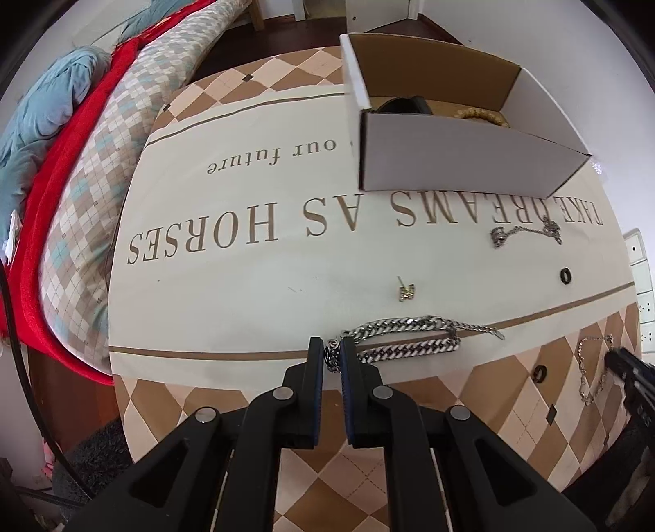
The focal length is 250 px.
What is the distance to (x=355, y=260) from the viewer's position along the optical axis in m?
0.154

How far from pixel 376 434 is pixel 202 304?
13.9 centimetres

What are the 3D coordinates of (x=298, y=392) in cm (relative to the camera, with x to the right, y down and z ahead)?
(-1.0, 3.8, 7.7)

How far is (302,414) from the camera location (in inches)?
2.68

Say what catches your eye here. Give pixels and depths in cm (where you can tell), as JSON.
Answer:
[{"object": "heavy chain bracelet", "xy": [403, 342]}, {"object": "tabletop", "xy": [246, 287], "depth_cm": 15.5}]

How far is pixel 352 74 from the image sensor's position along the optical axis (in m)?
0.108

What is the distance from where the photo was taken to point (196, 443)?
4.8cm

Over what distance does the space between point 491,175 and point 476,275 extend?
0.236 feet

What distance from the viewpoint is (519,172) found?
129 mm

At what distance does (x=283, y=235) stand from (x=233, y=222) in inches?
1.59

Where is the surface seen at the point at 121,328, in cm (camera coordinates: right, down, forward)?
(-17.4, 4.2, 15.4)

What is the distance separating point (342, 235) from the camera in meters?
0.159

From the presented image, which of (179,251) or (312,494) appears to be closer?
(312,494)

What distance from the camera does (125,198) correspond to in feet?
0.622

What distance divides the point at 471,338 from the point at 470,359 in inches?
0.52

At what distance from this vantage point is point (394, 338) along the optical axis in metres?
0.140

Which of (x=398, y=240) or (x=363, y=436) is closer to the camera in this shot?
(x=363, y=436)

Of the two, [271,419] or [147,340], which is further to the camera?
[147,340]
